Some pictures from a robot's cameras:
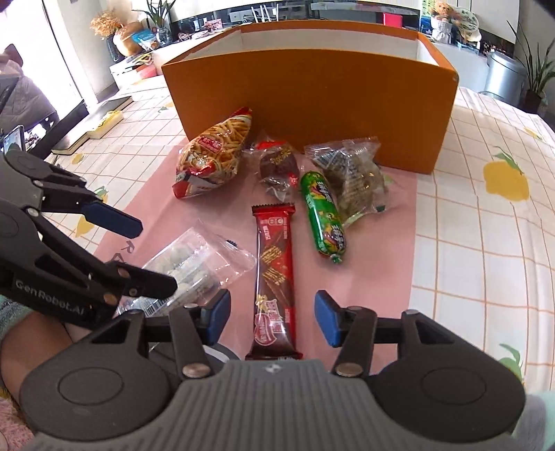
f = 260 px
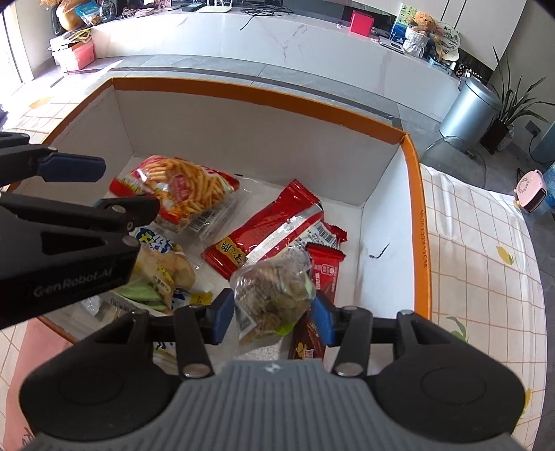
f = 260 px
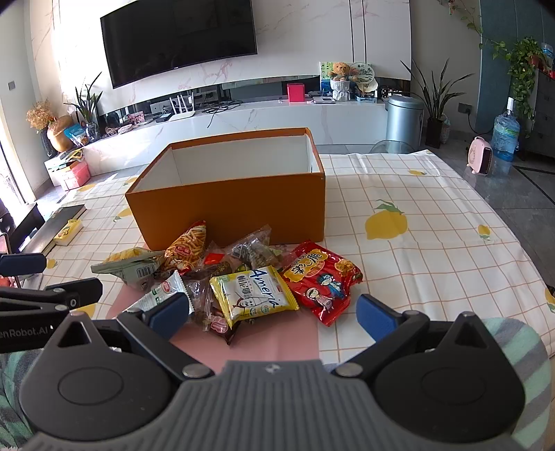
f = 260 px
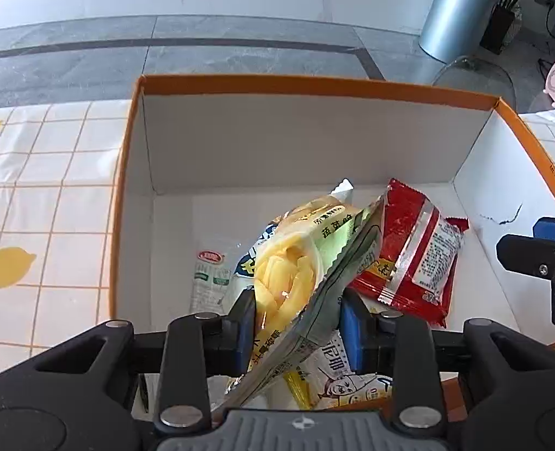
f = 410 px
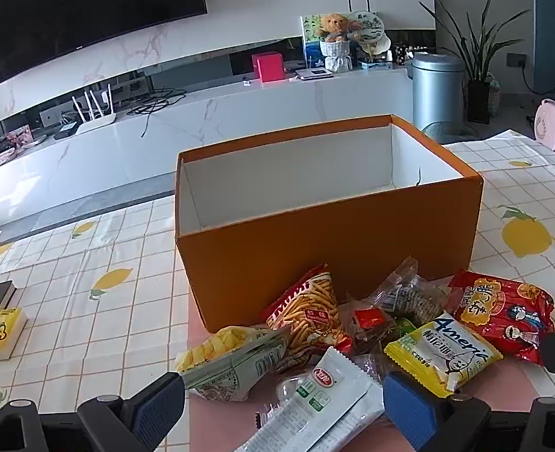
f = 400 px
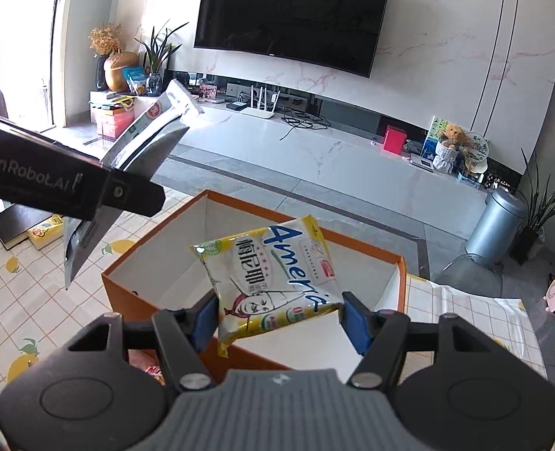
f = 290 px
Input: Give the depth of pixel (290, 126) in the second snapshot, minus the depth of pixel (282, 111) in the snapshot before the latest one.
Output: -156.5 centimetres
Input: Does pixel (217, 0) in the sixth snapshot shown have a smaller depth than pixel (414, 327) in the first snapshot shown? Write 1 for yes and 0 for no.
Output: 0
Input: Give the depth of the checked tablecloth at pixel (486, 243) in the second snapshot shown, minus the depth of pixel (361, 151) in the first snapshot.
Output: 9.7 centimetres
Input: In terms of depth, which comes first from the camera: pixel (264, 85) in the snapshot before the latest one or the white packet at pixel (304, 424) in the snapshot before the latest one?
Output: the white packet at pixel (304, 424) in the snapshot before the latest one
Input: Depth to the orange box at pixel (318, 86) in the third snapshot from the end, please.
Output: 26.8 centimetres
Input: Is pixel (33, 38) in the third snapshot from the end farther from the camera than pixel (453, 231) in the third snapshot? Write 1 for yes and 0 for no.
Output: 1
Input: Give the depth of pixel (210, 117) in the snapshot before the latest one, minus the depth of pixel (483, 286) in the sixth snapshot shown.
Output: 55.5 centimetres
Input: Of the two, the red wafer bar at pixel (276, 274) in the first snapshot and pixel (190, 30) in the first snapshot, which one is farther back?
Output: pixel (190, 30) in the first snapshot
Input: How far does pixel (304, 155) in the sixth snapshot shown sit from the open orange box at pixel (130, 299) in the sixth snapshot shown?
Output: 152.7 centimetres
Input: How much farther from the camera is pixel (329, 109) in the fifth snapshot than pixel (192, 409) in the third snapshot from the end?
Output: 174.2 centimetres
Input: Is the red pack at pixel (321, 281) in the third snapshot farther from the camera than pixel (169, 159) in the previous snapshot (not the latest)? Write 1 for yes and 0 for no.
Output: 0
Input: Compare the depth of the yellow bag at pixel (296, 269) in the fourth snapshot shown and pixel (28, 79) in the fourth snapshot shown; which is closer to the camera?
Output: the yellow bag at pixel (296, 269) in the fourth snapshot shown
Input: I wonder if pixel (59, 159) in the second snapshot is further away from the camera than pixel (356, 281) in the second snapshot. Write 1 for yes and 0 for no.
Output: 0
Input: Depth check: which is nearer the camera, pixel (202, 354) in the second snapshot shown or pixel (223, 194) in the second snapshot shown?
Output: pixel (202, 354) in the second snapshot shown
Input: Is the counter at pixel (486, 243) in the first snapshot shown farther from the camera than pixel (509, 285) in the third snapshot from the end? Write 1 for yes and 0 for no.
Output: 0
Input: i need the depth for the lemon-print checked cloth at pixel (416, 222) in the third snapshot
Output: 40.8 centimetres
